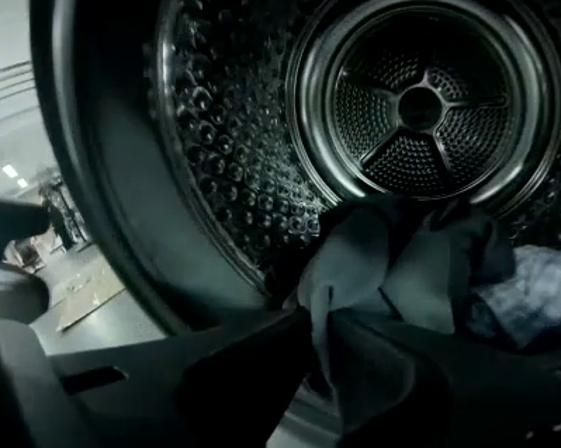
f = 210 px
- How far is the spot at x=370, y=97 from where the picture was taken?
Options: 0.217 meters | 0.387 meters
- 0.387 meters
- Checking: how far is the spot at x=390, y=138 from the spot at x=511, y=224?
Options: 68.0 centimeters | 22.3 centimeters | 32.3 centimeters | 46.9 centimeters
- 32.3 centimeters
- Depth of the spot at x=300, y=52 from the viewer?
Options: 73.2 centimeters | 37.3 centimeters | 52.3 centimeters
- 37.3 centimeters
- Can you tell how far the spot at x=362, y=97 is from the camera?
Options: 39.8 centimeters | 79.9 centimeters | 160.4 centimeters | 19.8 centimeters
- 39.8 centimeters
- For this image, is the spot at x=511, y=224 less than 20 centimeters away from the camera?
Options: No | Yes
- No
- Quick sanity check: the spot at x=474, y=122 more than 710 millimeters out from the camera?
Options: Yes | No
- No
